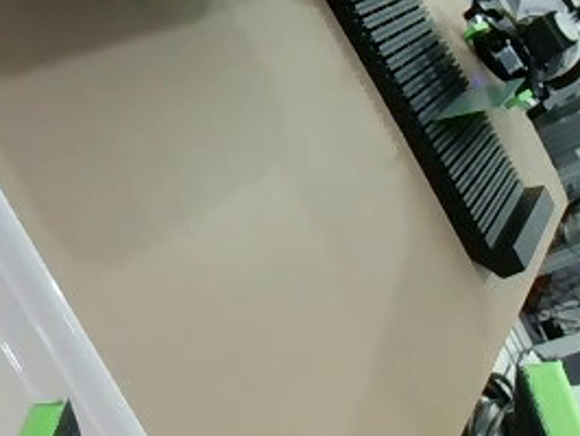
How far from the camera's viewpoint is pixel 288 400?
0.525m

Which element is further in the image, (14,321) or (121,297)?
(121,297)

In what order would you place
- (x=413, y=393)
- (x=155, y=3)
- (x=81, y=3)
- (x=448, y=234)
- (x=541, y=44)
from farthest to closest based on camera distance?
(x=541, y=44) → (x=448, y=234) → (x=413, y=393) → (x=155, y=3) → (x=81, y=3)

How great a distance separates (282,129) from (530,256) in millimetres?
388

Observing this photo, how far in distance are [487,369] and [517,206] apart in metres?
0.225

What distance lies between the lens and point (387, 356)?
2.087 feet

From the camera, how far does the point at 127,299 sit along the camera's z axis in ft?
1.458

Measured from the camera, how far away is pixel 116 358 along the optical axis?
1.388ft

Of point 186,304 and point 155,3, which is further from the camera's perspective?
point 155,3

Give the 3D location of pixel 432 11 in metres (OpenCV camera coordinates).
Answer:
(0.178, -0.250, 0.937)

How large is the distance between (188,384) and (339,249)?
212mm

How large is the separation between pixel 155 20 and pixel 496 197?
469mm

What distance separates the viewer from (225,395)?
1.572 ft

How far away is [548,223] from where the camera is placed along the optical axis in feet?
3.206

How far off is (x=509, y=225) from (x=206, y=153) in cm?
45.0

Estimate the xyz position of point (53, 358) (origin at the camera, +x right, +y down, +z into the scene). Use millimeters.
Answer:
(-90, 55, 290)

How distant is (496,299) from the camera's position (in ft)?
2.737

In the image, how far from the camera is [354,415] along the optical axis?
576mm

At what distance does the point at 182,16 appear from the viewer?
57.8 centimetres

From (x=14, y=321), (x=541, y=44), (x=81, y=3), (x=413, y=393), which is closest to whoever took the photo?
(x=14, y=321)

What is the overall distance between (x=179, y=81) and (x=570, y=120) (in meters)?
2.120

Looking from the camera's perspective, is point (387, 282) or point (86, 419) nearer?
point (86, 419)

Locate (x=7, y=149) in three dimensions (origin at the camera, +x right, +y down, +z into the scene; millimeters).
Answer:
(-154, -37, 412)
